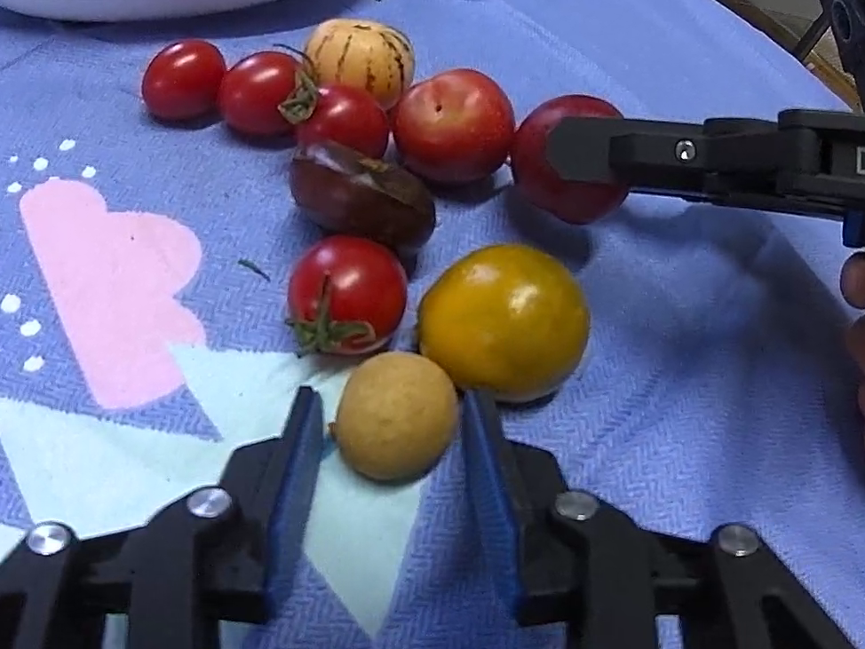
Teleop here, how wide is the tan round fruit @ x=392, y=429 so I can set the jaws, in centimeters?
approx. 2.6 centimeters

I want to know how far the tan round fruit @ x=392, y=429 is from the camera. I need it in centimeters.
approx. 10.9 centimeters

